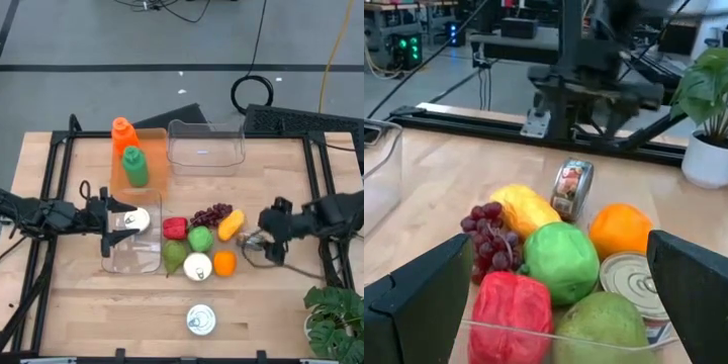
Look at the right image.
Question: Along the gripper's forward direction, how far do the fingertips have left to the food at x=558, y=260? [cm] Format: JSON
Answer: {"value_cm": 16.4}

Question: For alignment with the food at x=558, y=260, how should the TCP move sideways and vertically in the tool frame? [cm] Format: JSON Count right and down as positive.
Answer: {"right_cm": 1.7, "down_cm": 11.3}

